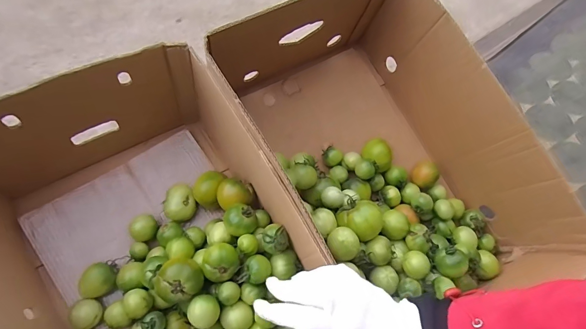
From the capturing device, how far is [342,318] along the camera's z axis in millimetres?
335

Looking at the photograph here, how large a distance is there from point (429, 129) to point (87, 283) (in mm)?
621

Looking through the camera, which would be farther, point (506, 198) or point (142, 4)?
point (142, 4)

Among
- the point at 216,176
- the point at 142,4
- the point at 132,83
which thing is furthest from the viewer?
the point at 142,4

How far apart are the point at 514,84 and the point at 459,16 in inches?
15.22

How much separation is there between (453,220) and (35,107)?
26.03 inches

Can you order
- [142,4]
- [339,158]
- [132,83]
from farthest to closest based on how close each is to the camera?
[142,4], [339,158], [132,83]

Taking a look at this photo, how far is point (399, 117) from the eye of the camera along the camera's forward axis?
2.293ft

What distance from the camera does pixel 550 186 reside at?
49.6 centimetres

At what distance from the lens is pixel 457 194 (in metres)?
0.666

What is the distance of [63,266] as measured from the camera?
1.704 feet

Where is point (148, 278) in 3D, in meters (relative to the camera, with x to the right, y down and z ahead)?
(-0.200, 0.158, 0.481)

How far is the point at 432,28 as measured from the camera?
1.797 ft

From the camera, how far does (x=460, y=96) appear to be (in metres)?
0.572

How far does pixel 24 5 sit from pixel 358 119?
3.063ft

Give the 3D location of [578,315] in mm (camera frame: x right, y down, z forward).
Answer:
(225, 119, 274)

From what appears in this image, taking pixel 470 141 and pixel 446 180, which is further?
pixel 446 180

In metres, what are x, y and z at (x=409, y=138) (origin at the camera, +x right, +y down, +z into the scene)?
(0.236, -0.052, 0.702)

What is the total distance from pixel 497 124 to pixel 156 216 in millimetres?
556

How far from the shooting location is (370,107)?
719mm

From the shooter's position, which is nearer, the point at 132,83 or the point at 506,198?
the point at 132,83

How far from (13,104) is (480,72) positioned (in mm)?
621

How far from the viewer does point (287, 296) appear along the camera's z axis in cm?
36.4
